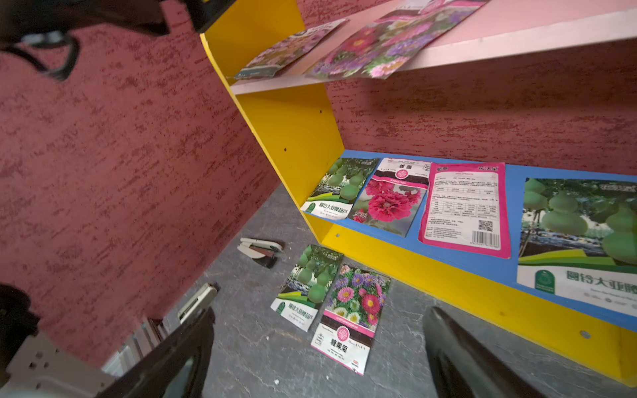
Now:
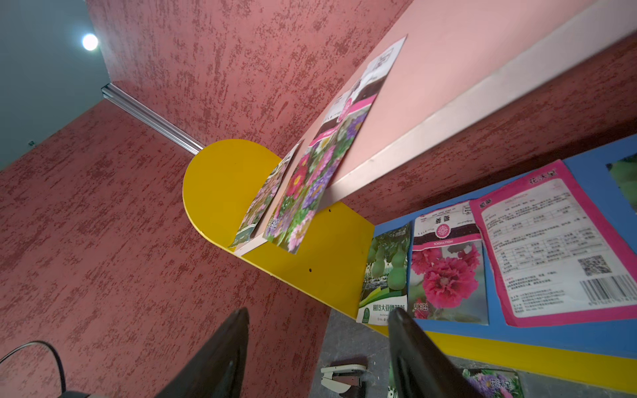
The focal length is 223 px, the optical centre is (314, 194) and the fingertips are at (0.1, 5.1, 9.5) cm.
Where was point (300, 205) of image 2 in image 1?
[381, 53]
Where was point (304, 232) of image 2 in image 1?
[394, 70]
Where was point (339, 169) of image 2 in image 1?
[439, 38]
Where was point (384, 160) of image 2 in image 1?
[492, 44]
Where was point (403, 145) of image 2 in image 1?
[517, 38]
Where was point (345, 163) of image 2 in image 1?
[446, 36]
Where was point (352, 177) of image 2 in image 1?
[448, 50]
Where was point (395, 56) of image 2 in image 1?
out of view
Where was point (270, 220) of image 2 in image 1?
[317, 63]
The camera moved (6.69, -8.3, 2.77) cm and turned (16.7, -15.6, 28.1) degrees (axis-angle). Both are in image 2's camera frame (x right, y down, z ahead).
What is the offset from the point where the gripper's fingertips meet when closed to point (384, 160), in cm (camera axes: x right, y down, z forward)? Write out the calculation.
Same point in image 1: (492, 44)
Lens distortion: small
Corrected for the turn = (492, 44) rotated by (-16.7, 15.6, -28.1) degrees = (474, 26)
Disparity in y = 26 - 160 = -134 px
Pixels from centre = 26 - 194 = -168 px
Depth = (focal length * move down - pixels from centre * move ahead) / disparity = (223 * (-8.3) - (-168) * 2.77) / (-134) = (-1850.9 - (-465.36)) / (-134) = -1385.54 / (-134) = 10.3 cm
Right of the camera = (x - centre x) * depth / focal length = (384 - 314) * 10.3 / 223 = 3.2 cm
Down from the camera = (y - centre y) * depth / focal length = (160 - 194) * 10.3 / 223 = -1.6 cm
Offset = (right, down, depth) - fingertips = (3.2, -1.6, 10.3) - (0.1, 5.1, 9.5) = (3.1, -6.7, 0.8) cm
Between the fingers? no
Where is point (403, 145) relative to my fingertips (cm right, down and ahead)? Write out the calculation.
Same point in image 1: (517, 38)
Lens distortion: small
Corrected for the turn = (517, 38) rotated by (-16.7, 15.6, -28.1) degrees = (495, 6)
Disparity in y = 6 - 145 = -139 px
Pixels from centre = 6 - 194 = -188 px
Depth = (focal length * move down - pixels from centre * move ahead) / disparity = (223 * (-8.3) - (-188) * 2.77) / (-139) = (-1850.9 - (-520.76)) / (-139) = -1330.14 / (-139) = 9.6 cm
Right of the camera = (x - centre x) * depth / focal length = (403 - 314) * 9.6 / 223 = 3.8 cm
Down from the camera = (y - centre y) * depth / focal length = (145 - 194) * 9.6 / 223 = -2.1 cm
Offset = (right, down, depth) - fingertips = (3.8, -2.1, 9.6) - (0.1, 5.1, 9.5) = (3.7, -7.2, 0.1) cm
Between the fingers? no
